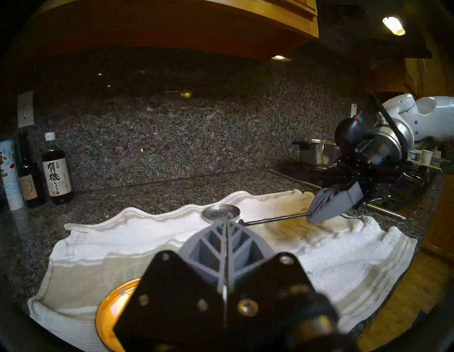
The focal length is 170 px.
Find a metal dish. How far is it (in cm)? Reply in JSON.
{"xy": [215, 213], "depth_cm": 38.2}
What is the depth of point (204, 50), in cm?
54.9
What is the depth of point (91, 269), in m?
0.213
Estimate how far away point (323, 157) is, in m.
0.619
